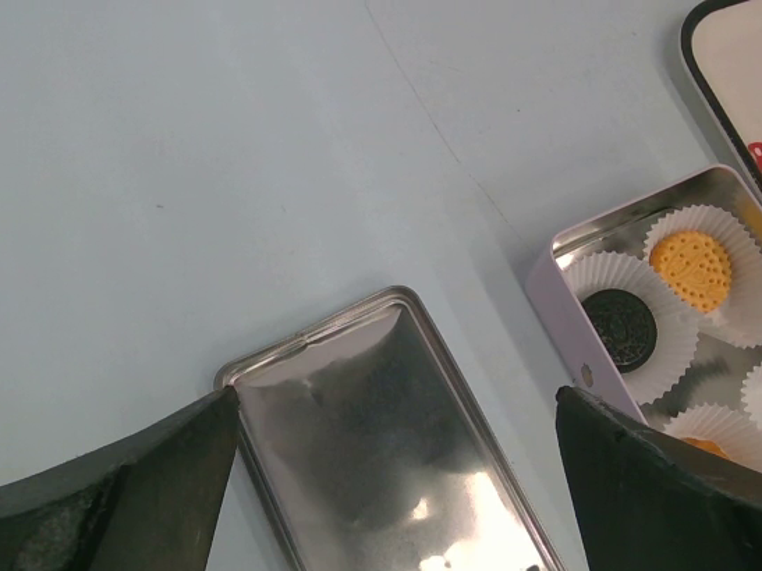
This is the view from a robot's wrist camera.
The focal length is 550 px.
After a vertical flip of this frame, where would the black cookie appear: left or right?
A) right
B) left
A
Which side of the gripper, from the camera's view, would a correct description put the black cookie on, left or right?
A) left
B) right
B
